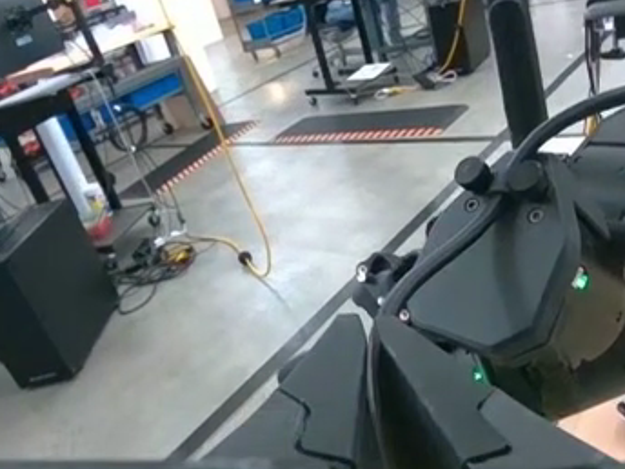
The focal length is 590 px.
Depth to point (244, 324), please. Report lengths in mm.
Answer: 2349
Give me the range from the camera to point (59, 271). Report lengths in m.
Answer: 2.401
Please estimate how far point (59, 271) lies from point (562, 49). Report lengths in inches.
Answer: 137.0
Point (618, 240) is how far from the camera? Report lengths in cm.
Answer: 23.6
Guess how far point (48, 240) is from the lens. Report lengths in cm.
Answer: 237.6
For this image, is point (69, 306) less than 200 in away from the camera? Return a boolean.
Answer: True
